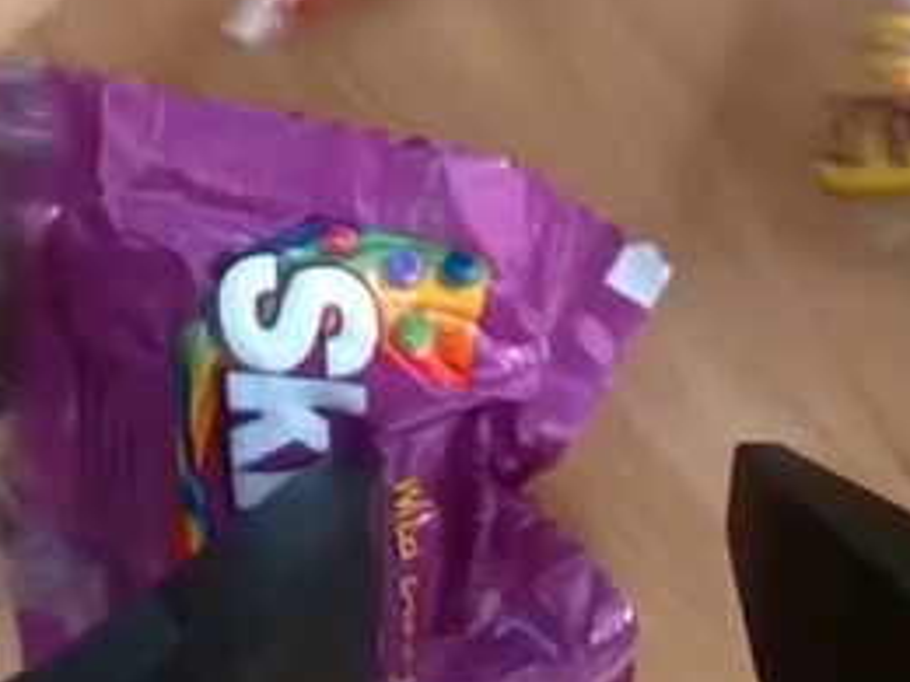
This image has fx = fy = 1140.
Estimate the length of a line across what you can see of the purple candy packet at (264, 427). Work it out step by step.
Real span: about 5.4 cm
Endpoints: (8, 405), (559, 454)
Apparent span = sqrt((559 - 8)^2 + (454 - 405)^2) = 553 px
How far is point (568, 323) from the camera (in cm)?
11.1
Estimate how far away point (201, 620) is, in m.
0.07
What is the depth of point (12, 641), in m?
0.13
